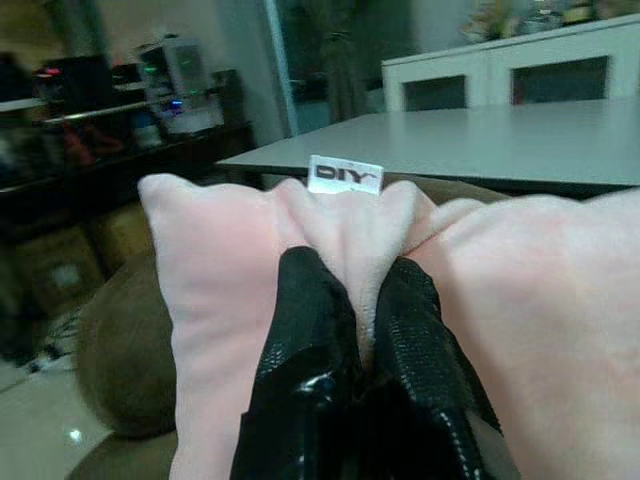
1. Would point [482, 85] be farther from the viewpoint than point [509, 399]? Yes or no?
Yes.
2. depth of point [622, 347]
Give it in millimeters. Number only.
96
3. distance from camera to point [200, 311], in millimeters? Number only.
123
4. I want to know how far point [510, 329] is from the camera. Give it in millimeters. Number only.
101
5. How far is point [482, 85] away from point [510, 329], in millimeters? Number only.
1220
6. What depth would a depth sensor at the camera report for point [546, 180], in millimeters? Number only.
553
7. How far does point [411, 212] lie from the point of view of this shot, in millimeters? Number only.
109
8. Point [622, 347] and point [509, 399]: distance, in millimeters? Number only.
30
